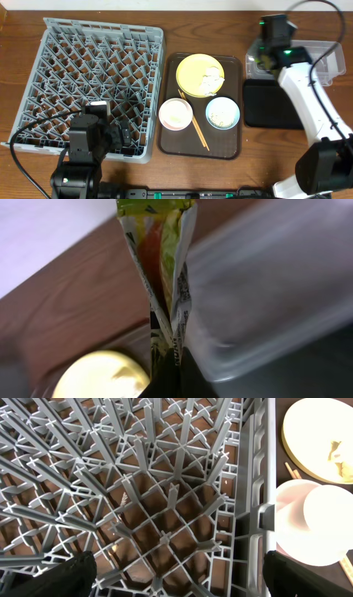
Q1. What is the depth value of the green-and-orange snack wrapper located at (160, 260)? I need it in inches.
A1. About 3.9 inches.

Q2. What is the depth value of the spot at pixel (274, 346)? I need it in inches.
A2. About 9.8 inches.

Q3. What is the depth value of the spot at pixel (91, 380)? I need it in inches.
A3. About 11.7 inches.

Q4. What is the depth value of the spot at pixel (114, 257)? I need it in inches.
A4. About 13.6 inches.

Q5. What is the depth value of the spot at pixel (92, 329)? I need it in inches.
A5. About 12.9 inches.

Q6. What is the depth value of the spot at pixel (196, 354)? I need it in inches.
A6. About 10.6 inches.

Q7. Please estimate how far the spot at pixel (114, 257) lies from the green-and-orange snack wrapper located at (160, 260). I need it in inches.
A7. About 10.8 inches apart.

